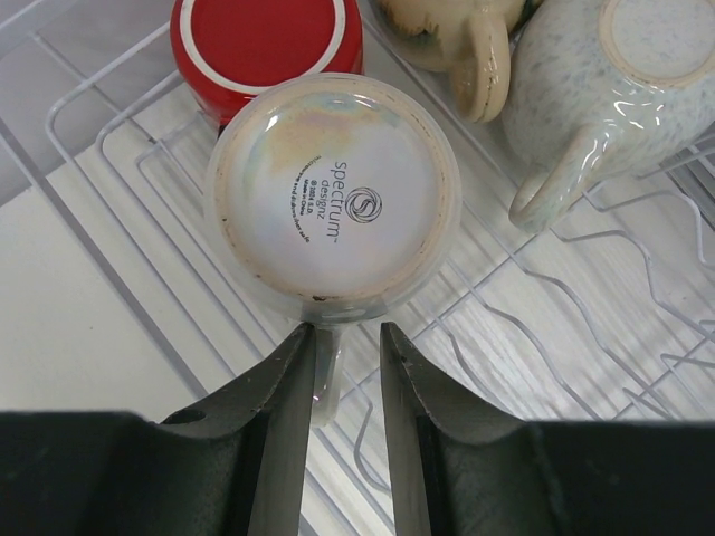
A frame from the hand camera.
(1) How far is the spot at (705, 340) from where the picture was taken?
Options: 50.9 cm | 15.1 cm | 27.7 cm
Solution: 27.7 cm
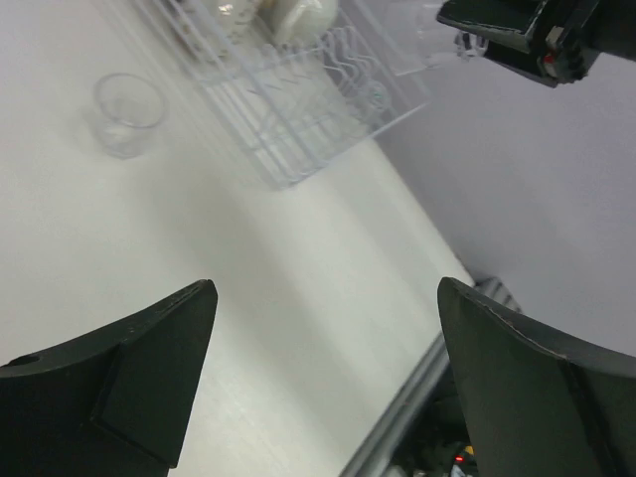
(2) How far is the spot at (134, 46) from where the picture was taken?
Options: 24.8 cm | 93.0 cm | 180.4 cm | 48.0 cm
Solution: 48.0 cm
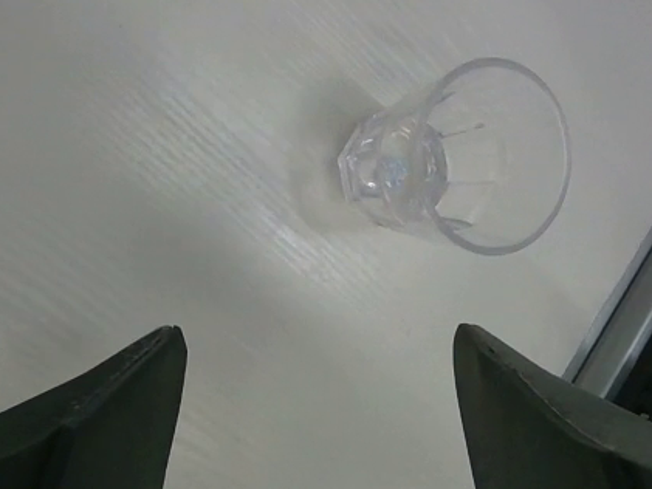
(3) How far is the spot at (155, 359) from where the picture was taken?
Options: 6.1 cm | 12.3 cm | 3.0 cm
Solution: 12.3 cm
